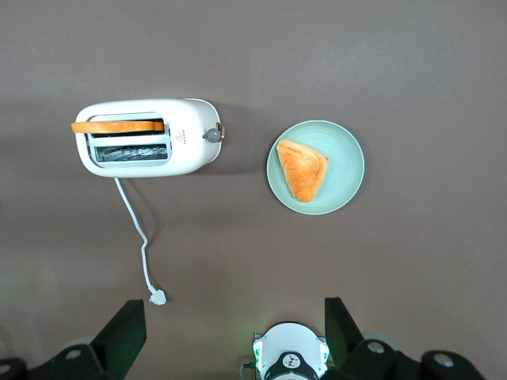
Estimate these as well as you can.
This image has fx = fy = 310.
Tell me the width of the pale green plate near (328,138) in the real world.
7.9 in

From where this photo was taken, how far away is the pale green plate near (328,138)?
24.7 in

